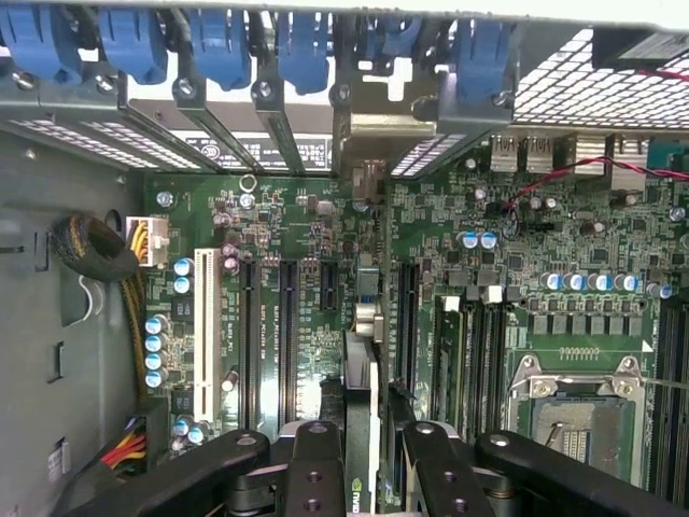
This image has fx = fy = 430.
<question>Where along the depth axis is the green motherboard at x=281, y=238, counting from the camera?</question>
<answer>0.221 m</answer>
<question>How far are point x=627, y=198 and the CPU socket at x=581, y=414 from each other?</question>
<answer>0.117 m</answer>
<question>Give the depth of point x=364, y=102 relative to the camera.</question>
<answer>0.113 m</answer>
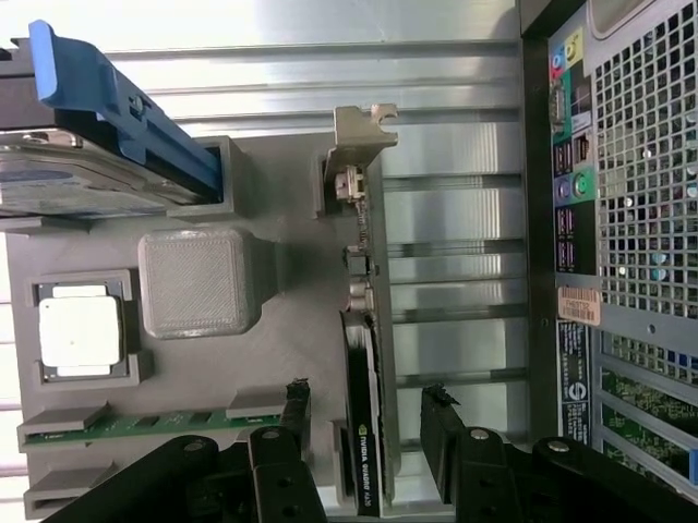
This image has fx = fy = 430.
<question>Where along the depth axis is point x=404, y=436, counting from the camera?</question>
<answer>0.264 m</answer>
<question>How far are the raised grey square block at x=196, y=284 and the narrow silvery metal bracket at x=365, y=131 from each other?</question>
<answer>0.066 m</answer>
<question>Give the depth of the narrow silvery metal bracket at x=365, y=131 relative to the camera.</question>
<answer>0.129 m</answer>
